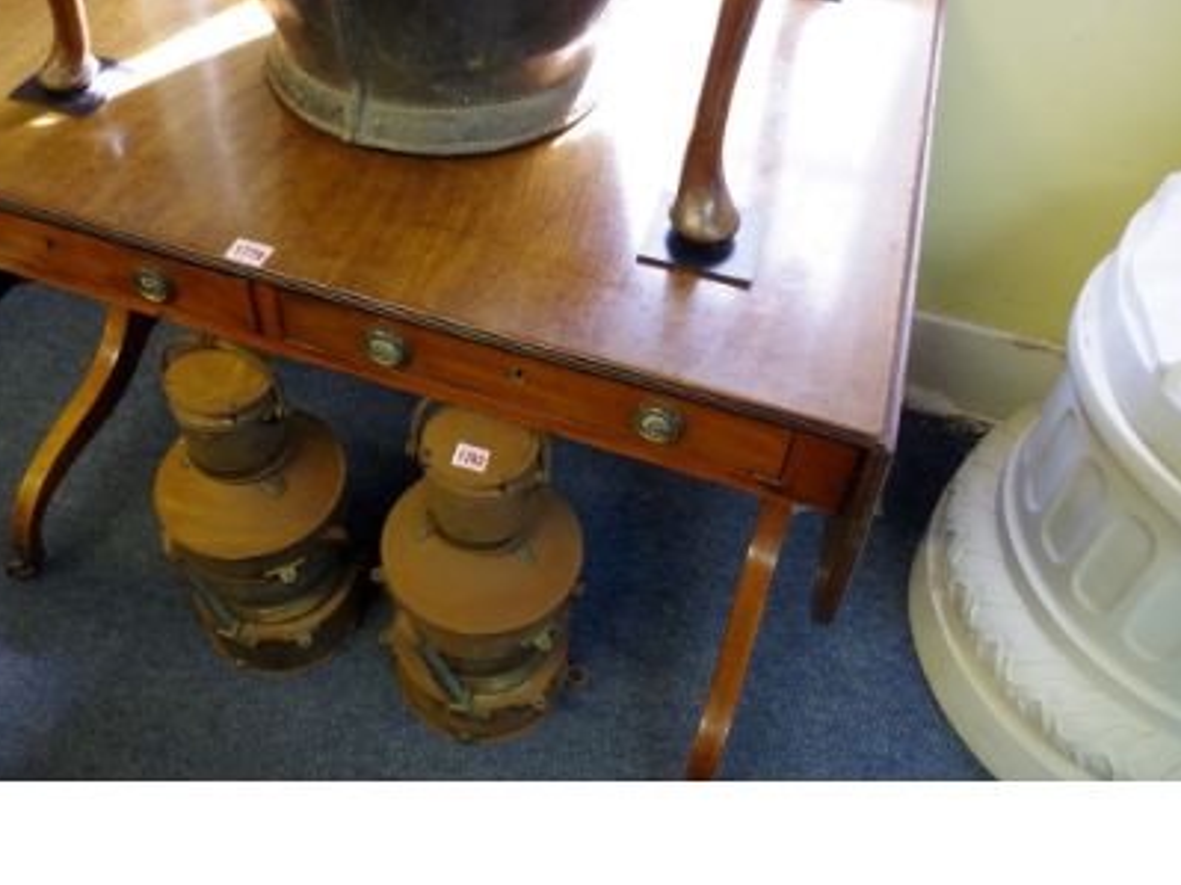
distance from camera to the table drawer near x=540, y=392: 3.7ft
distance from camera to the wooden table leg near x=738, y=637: 4.3ft
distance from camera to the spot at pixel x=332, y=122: 4.0ft
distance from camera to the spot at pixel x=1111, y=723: 4.4ft
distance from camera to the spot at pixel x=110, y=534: 5.4ft
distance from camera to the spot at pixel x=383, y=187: 3.9ft
